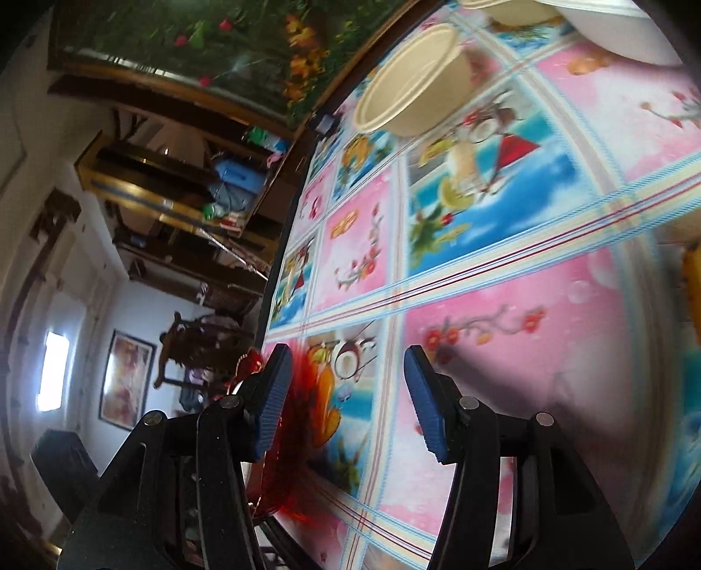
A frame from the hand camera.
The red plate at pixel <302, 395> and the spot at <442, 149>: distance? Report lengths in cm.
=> about 24.1 centimeters
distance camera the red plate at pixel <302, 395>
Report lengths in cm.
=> about 23.6 centimeters
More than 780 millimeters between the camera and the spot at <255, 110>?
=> yes
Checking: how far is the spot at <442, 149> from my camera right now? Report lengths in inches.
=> about 7.0 inches
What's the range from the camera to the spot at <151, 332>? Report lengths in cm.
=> about 382.5 centimeters
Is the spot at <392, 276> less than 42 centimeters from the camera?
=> yes
